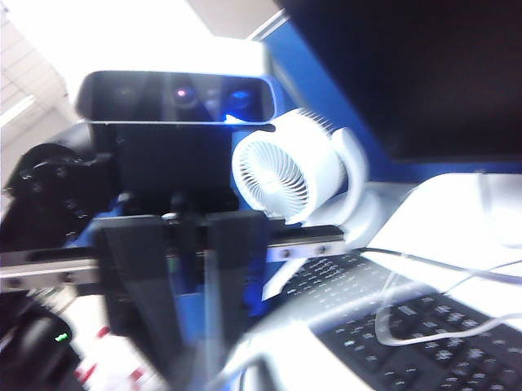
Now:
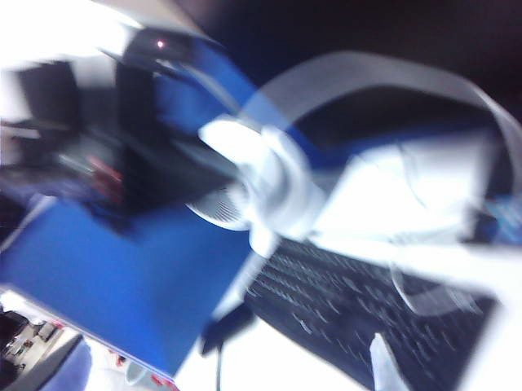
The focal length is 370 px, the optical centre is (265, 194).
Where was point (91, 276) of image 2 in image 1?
hidden
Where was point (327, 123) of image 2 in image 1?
[415, 140]
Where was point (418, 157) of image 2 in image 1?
[501, 192]
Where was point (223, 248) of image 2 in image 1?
hidden
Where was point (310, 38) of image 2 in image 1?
[426, 49]
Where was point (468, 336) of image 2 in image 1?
out of view
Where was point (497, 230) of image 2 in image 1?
out of view
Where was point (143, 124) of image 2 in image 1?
moved
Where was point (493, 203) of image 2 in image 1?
out of view
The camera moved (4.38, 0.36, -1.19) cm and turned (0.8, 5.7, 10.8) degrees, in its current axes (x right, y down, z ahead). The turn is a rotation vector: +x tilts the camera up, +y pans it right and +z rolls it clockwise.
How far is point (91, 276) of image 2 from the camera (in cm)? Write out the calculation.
Same point in image 1: hidden, so can't triangulate
Depth by eye ≈ 71.0 cm
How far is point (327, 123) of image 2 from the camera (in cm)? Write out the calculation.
Same point in image 1: (415, 140)
Lens distortion: small
Corrected for the turn = (415, 140) rotated by (-0.8, -5.7, -10.8) degrees = (362, 124)
Disparity in x = 362 - 327 = 35 px
Pixels from centre = 362 - 265 = 97 px
Depth = (focal length · move right - pixels from centre · move ahead) / disparity = (370 · 4.38 - 97 · (-1.19)) / 35 = (1620.6 - (-115.43)) / 35 = 1736.03 / 35 = 49.6 cm
